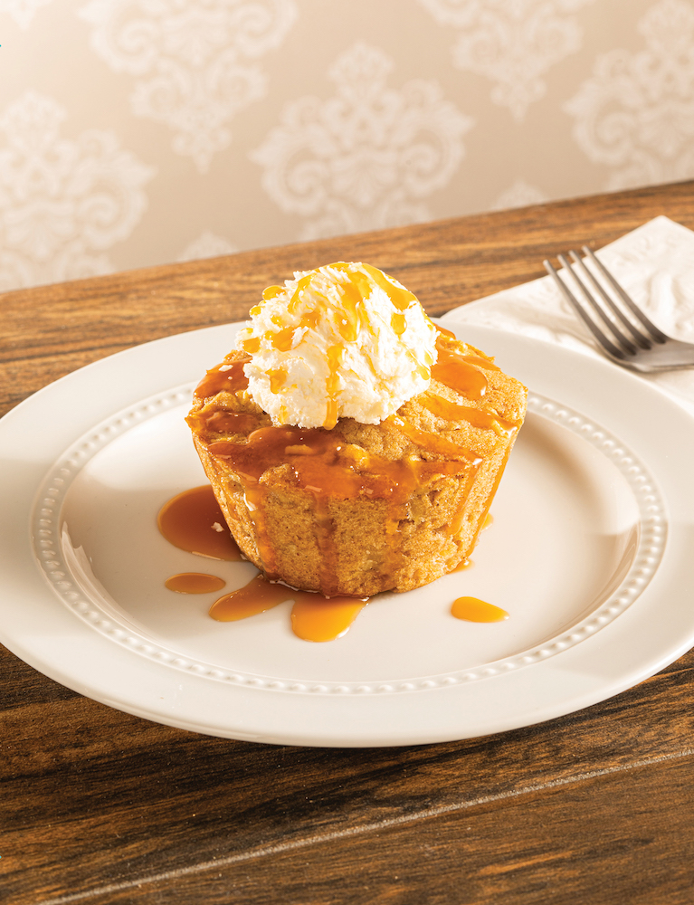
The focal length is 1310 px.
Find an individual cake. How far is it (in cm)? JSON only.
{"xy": [353, 436], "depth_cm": 36.6}
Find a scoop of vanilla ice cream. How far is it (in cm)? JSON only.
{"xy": [337, 347], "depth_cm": 36.0}
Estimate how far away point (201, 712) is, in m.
0.301
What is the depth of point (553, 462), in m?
0.415
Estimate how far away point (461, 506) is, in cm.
37.3
